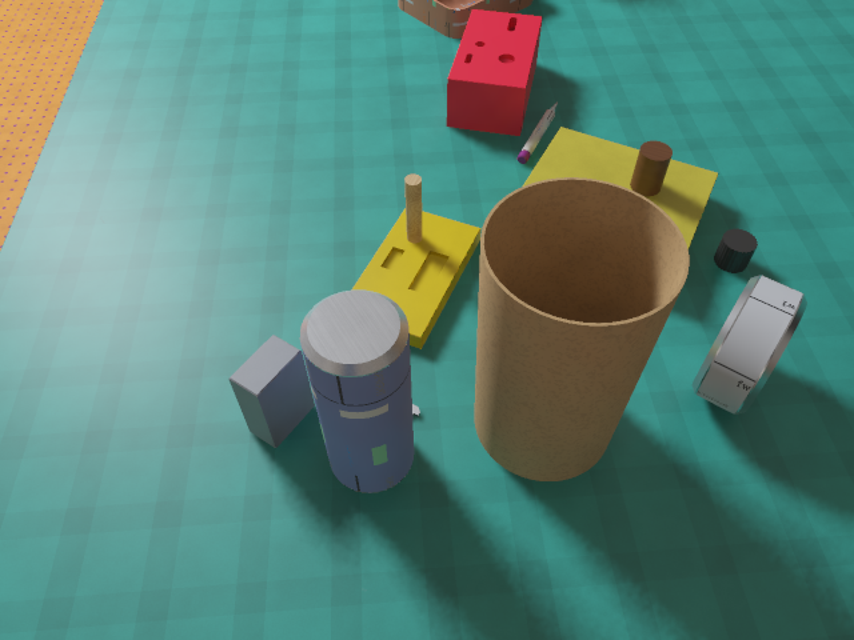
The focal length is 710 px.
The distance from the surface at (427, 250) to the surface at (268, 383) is 18.5 cm.
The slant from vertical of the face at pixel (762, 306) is 82°.
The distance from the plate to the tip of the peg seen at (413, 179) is 5.8 cm.
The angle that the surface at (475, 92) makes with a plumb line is 0°.
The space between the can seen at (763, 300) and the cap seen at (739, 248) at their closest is 6.2 cm.
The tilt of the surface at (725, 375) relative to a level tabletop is 73°.
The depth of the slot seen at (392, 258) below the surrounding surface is 0.4 cm.
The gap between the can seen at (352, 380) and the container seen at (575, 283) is 3.8 cm.
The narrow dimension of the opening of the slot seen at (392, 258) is 1.0 cm.
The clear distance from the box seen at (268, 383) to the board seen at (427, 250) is 6.6 cm.
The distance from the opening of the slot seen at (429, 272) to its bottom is 0.4 cm.
